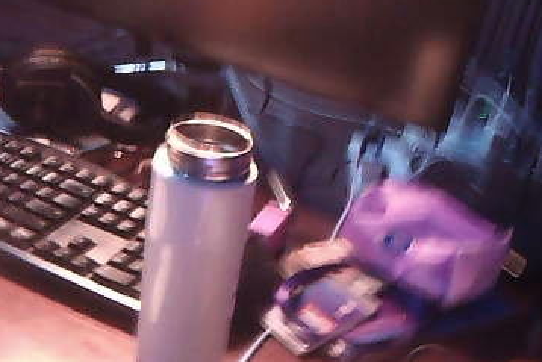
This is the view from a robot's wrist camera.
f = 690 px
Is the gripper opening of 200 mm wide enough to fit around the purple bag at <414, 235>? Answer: Yes
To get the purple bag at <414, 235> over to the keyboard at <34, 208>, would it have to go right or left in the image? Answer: Left
